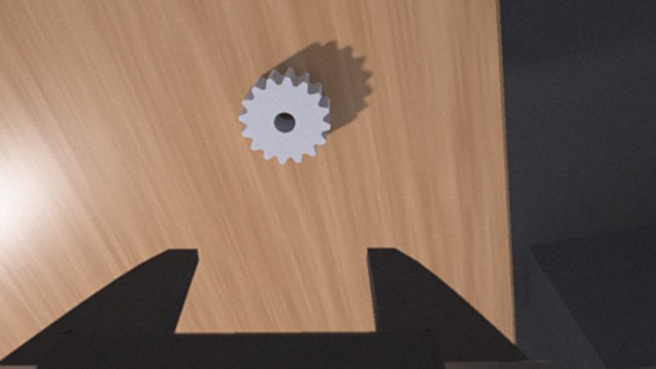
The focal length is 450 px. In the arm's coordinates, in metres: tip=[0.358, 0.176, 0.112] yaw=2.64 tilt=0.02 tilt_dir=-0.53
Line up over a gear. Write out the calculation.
Gear: pixel (279, 128)
Where the gripper would land: (300, 139)
Gap right in the picture ~ -0.009 m
Gap up in the picture ~ 0.004 m
Picture right, in the arm's axes = (cos(yaw), sin(yaw)) = (cos(2.64), sin(2.64)) = (-0.877, 0.481)
Picture up, in the arm's axes = (-sin(yaw), cos(yaw)) = (-0.481, -0.877)
Move = gap right * picture right + gap up * picture up = -0.009 * (-0.877, 0.481) + 0.004 * (-0.481, -0.877) = (0.006, -0.008) m
Goal = tip + move = (0.358, 0.176) + (0.006, -0.008) = (0.364, 0.168) m
Length of the move = sqrt(0.006**2 + (-0.008)**2) = 0.010 m
Lined up before the move (within 0.02 m)? 0.010 < 0.02, so yes
